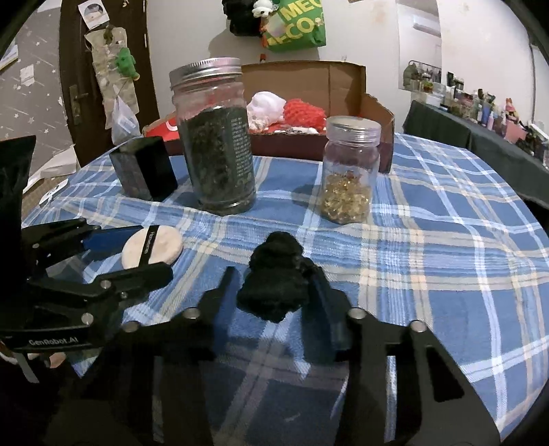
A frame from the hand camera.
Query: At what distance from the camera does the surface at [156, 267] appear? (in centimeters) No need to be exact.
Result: I'd estimate 12 cm.
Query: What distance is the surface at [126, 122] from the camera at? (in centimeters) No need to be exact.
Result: Somewhere near 100 cm.
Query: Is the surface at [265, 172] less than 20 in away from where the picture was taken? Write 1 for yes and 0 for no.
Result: 1
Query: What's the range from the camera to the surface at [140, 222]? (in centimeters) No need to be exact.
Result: I'd say 18 cm.
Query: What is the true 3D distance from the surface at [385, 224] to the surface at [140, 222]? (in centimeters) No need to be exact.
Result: approx 23 cm
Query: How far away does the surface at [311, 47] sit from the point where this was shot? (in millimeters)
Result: Around 843 mm.
